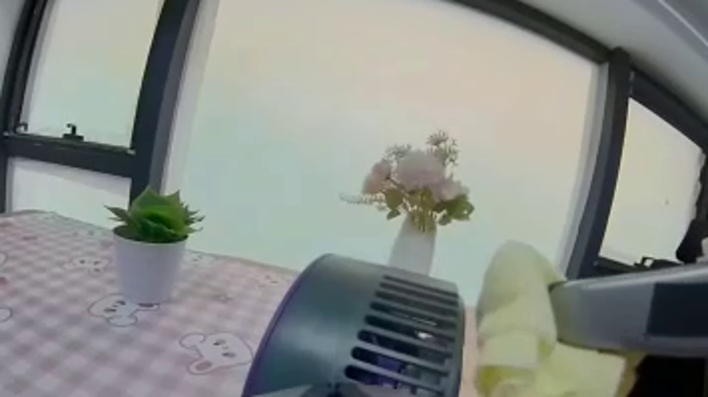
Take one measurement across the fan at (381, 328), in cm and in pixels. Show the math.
Real span ~ 8.8 cm
Edges: (270, 324), (462, 332)
Span in the image = sqrt((462 - 270)**2 + (332 - 324)**2) = 192 px
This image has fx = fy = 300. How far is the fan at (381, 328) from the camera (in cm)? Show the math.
Depth = focal length * real span / span in the image = 300 * 8.8 / 192 = 13.8 cm
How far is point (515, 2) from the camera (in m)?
0.839
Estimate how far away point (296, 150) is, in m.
1.016
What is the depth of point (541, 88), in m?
0.945
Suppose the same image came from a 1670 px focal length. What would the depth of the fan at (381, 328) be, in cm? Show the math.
Depth = focal length * real span / span in the image = 1670 * 8.8 / 192 = 76.5 cm
